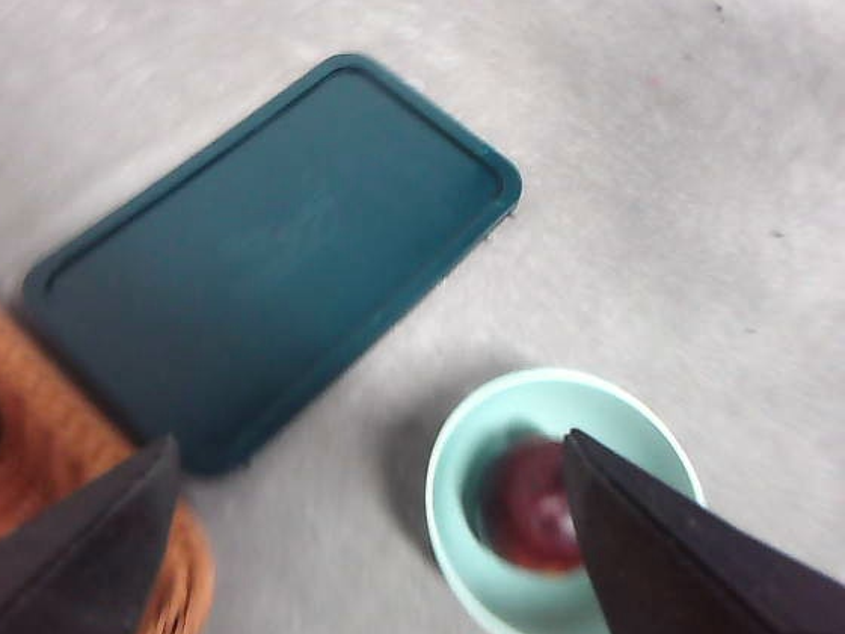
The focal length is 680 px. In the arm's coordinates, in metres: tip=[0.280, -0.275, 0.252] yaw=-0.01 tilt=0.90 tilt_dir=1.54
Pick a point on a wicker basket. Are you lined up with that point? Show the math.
Wicker basket: at (58, 444)
Going straight down, the gripper lands at: (368, 608)
Error right in the image ≈ -0.131 m
Error up in the image ≈ 0.056 m
Image right, in the arm's axes = (cos(yaw), sin(yaw)) = (cos(-0.01), sin(-0.01)) = (1.000, -0.010)
Image up, in the arm's axes = (-sin(yaw), cos(yaw)) = (0.010, 1.000)
Move = error right · image right + error up · image up = -0.131 · (1.000, -0.010) + 0.056 · (0.010, 1.000) = (-0.130, 0.057) m
Goal = tip + move = (0.280, -0.275) + (-0.130, 0.057) = (0.150, -0.218) m
Distance to move = √((-0.130)² + 0.057²) = 0.142 m
Lined up (within 0.02 m)? 0.142 ≥ 0.02, so no
